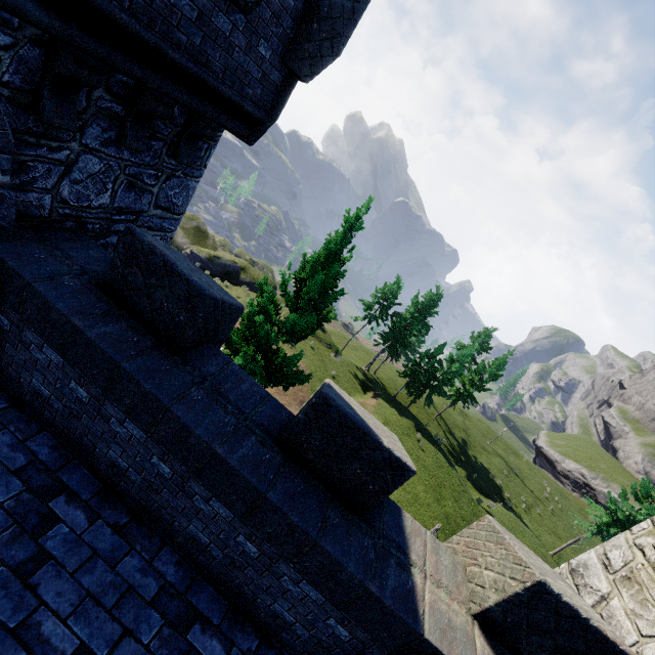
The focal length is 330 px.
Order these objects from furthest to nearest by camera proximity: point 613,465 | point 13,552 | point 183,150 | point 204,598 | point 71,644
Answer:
point 613,465 → point 183,150 → point 204,598 → point 13,552 → point 71,644

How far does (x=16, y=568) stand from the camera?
3.17 meters

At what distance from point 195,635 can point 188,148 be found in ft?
21.6

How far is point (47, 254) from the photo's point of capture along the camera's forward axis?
13.4 ft

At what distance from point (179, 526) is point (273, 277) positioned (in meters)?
71.4

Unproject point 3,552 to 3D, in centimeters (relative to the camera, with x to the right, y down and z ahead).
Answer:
(-315, 219, 319)

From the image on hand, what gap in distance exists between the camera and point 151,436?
3674mm

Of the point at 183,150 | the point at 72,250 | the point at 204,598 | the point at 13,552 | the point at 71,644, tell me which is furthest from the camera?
the point at 183,150

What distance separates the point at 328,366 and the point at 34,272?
3309 cm

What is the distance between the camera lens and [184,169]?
19.0 ft

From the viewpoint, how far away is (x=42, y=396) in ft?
13.4

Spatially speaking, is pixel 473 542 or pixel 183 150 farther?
pixel 183 150

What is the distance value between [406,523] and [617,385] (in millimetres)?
103395

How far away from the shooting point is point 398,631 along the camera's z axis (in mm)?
3326

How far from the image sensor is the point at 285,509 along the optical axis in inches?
133

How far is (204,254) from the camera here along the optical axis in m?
42.3

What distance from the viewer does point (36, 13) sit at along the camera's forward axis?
2.71 metres

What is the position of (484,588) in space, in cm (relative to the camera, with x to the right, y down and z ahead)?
(186, 310, 388)

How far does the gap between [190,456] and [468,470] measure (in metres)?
43.2

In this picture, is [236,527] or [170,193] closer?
[236,527]

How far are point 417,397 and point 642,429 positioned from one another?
65.1 meters

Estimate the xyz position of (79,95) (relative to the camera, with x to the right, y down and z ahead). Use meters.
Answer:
(-2.83, -2.64, 3.73)

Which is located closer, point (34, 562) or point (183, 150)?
point (34, 562)
